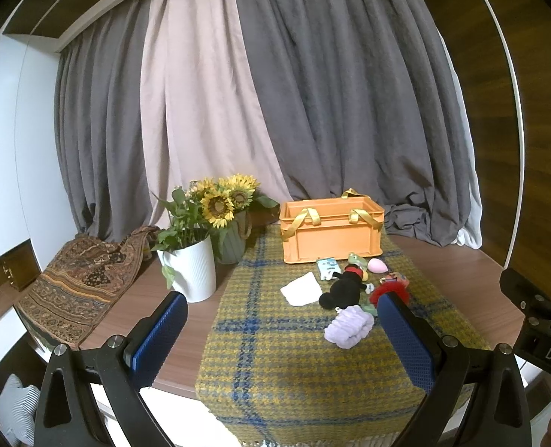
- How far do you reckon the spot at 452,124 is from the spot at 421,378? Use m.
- roughly 0.75m
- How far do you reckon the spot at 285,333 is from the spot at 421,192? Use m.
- roughly 0.67m
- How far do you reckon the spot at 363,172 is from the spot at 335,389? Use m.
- roughly 0.65m
